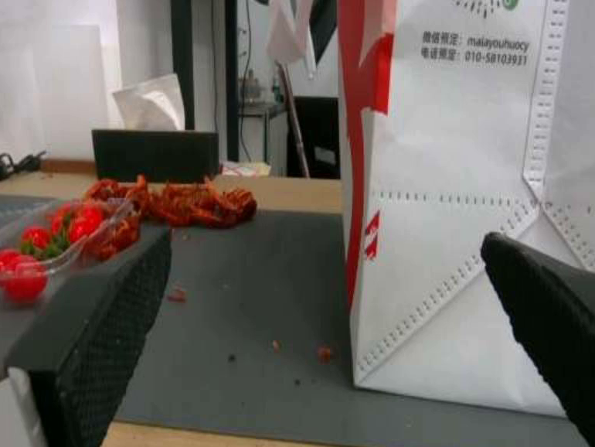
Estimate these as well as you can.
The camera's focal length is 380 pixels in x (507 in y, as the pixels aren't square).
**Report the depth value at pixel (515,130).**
203 millimetres.

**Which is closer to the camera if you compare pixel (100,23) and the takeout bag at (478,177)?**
The takeout bag at (478,177).

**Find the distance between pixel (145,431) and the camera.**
215 millimetres.

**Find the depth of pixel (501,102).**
201 millimetres.

